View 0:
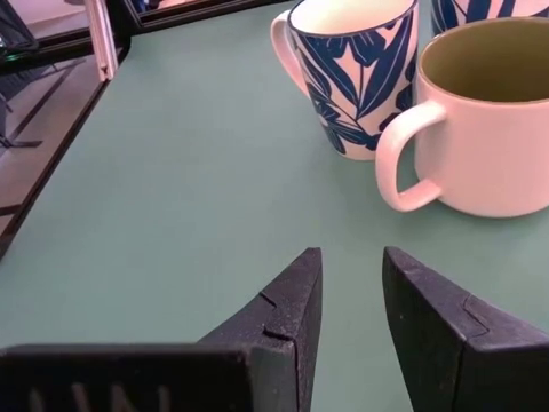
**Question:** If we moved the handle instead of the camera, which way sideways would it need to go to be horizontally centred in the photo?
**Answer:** left

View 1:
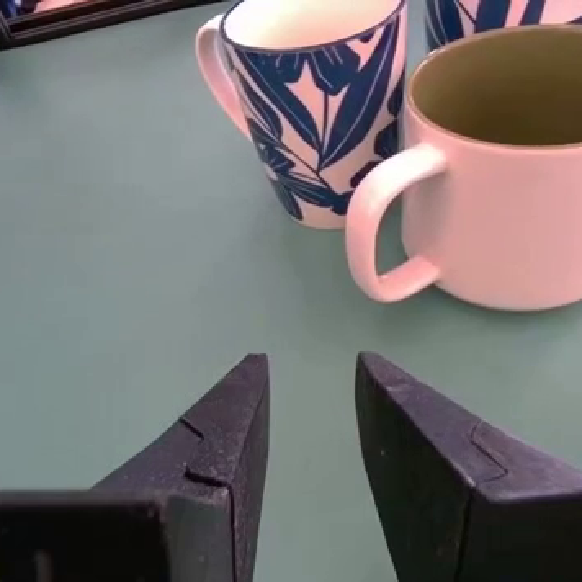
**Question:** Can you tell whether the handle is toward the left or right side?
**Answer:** right

